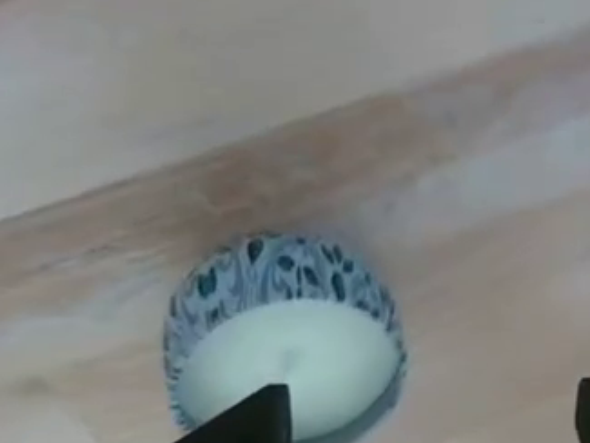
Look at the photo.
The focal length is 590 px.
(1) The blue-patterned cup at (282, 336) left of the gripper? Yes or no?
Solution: Yes.
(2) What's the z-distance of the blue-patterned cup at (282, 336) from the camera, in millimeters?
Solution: 141 mm.
